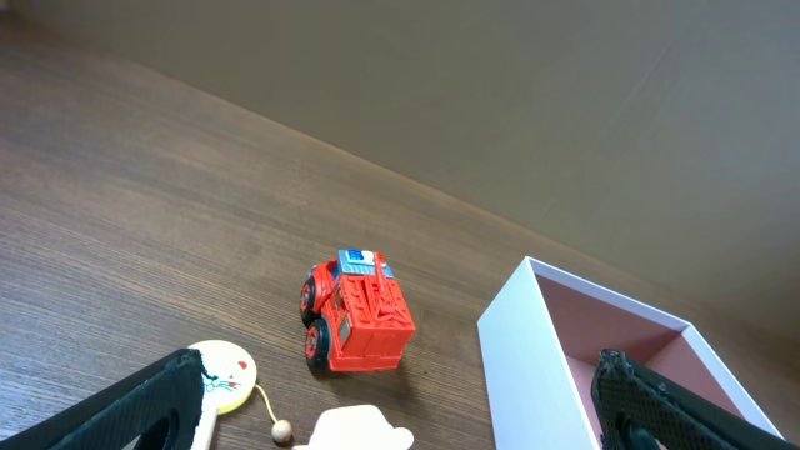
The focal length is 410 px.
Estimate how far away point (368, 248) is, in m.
0.44
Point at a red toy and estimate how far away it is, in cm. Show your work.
Position in the image: (354, 308)
Edges: (357, 250), (357, 370)
Apparent span = 370 - 250 = 120 px
Real span ~ 8.3 cm
Distance from the camera = focal length * real span / apparent span = 410 * 8.3 / 120 = 28.4 cm
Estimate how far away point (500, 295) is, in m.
0.39
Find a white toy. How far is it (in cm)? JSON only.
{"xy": [354, 429], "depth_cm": 22.0}
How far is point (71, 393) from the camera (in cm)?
21.6
